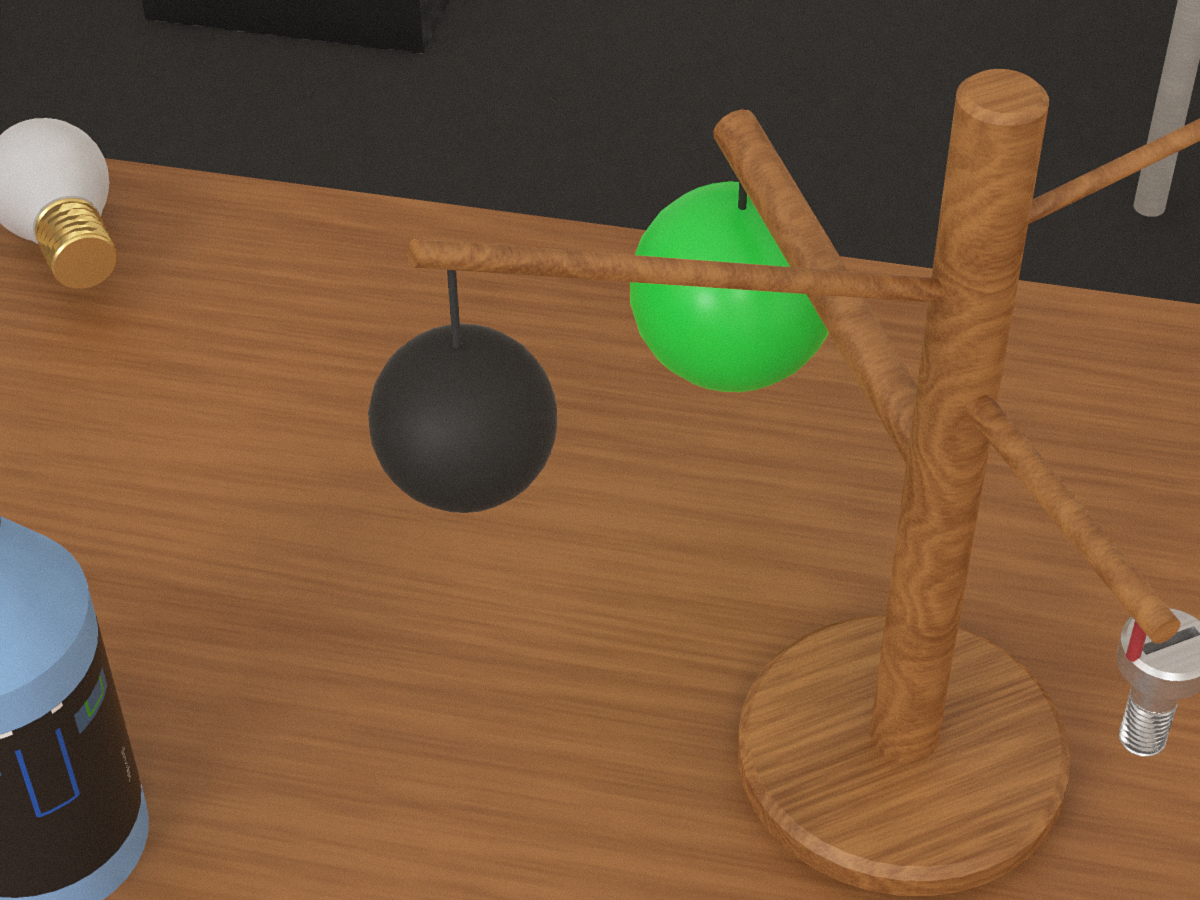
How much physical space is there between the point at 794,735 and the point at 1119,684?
11.3cm

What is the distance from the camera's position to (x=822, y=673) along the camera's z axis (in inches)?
26.62

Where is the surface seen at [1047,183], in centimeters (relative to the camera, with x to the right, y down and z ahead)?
(41.0, -24.4, 195.9)

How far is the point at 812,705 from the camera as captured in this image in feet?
2.189

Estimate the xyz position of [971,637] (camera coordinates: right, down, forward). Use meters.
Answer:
(0.119, 0.060, 0.686)

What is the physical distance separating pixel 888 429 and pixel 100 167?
0.384 m

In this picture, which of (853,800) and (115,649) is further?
(115,649)

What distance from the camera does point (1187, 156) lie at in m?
1.986

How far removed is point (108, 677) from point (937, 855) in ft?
0.805

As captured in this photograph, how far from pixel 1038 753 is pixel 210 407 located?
1.066ft

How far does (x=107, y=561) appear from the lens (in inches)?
28.76

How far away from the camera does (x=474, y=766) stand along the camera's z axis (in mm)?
669

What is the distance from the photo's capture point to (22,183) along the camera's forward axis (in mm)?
816

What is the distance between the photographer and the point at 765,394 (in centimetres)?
78.7

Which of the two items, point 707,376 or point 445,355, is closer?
point 445,355

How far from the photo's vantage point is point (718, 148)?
1999 millimetres

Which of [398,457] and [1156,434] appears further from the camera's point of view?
[1156,434]
